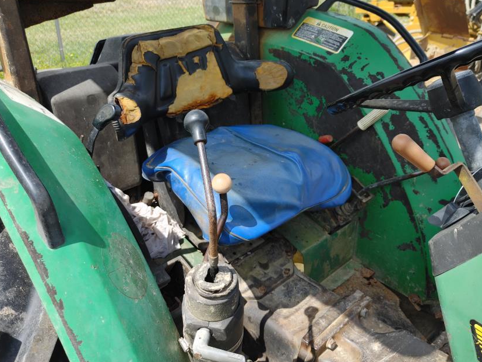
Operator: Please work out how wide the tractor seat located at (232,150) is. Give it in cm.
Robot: around 41.3 cm
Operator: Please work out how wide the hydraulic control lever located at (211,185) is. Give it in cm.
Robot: around 4.9 cm
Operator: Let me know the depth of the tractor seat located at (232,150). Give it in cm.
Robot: around 166.0 cm
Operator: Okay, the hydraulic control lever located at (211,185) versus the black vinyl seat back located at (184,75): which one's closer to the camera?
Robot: the hydraulic control lever
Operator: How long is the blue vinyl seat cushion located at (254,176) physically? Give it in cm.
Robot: around 49.1 cm
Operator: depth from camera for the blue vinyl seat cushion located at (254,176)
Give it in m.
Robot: around 1.525 m
